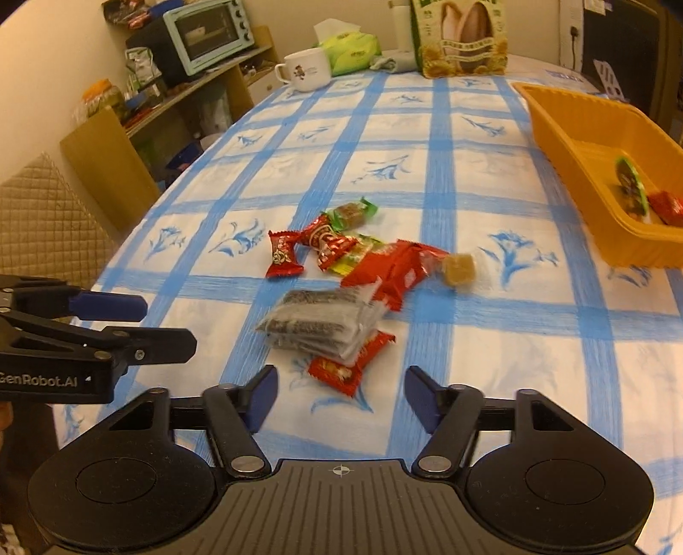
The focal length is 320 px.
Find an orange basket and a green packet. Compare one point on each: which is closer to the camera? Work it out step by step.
Orange basket: pixel (582, 132), depth ≈ 28.9 cm
Green packet: pixel (347, 216), depth ≈ 26.0 cm
Compare the depths: 26.0 < 28.9
Answer: green packet
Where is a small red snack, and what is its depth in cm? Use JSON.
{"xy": [285, 264], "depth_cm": 24.9}
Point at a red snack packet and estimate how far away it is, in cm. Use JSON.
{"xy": [345, 378], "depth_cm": 17.9}
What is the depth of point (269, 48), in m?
1.104
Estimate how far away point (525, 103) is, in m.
0.383
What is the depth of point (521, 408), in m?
0.073
